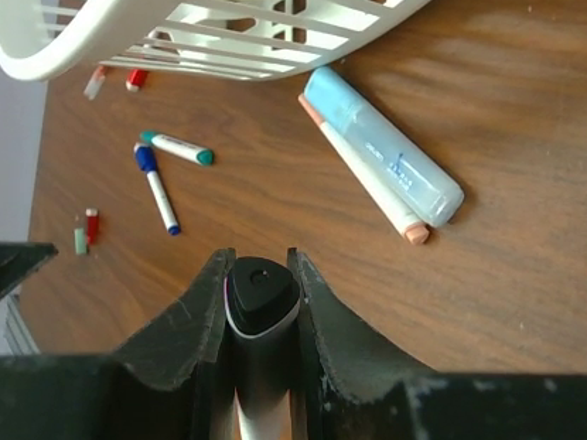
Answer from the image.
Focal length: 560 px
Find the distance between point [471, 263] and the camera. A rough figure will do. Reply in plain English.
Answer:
The distance from the camera to point [471, 263] is 258 millimeters.
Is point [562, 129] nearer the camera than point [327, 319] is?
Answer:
no
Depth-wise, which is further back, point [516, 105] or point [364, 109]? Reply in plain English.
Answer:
Between point [516, 105] and point [364, 109], the greater distance from the camera belongs to point [364, 109].
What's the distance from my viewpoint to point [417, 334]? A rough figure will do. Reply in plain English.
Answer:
In this image, the depth of point [417, 334] is roughly 280 millimeters.
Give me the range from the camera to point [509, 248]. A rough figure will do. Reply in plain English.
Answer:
The camera is separated from point [509, 248] by 244 millimeters.
